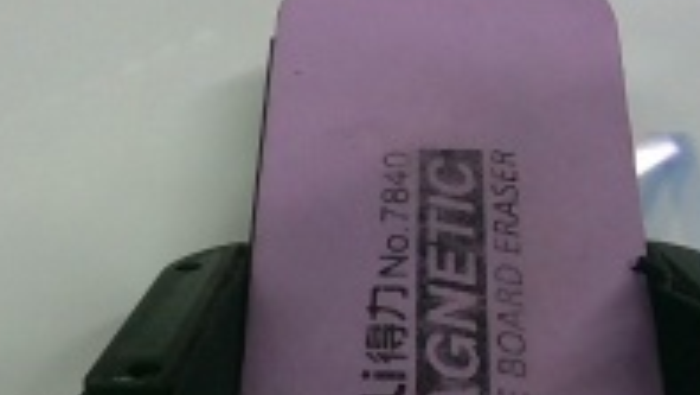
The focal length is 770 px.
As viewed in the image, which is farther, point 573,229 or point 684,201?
point 684,201

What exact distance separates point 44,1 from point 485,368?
4.80 inches

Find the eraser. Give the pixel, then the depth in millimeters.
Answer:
(453,350), 82 millimeters

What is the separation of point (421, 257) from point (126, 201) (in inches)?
2.68

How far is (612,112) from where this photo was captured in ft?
0.31

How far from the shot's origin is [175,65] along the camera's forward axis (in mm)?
150

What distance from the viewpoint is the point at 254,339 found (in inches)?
3.32

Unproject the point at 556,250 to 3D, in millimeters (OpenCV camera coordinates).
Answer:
(24, 6, 87)

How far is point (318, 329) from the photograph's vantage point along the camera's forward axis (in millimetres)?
84

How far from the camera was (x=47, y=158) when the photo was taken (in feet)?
0.46

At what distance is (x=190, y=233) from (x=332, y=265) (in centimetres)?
5.1

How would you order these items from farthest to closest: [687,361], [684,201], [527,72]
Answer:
[684,201], [527,72], [687,361]

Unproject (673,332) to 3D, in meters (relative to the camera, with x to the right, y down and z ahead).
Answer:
(0.034, 0.014, 0.080)

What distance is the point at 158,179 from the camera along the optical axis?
13.8 cm

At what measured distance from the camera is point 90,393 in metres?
0.07

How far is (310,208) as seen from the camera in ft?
0.30

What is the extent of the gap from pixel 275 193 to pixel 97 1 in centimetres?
8.6

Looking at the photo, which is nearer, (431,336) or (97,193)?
(431,336)
